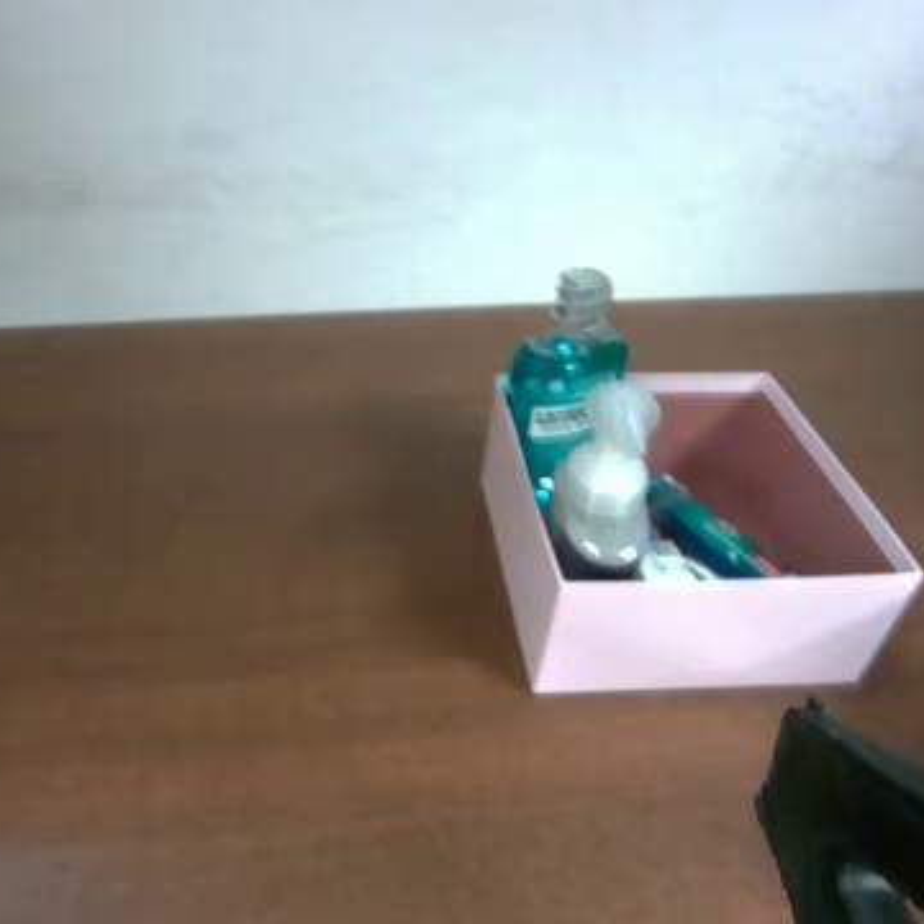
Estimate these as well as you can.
the teal bottle at (578, 355) along-axis offset from fingertips:
412 mm
measured fingertip distance to the box at (794, 630):
415 mm
lateral correction for the teal bottle at (578, 355):
Right
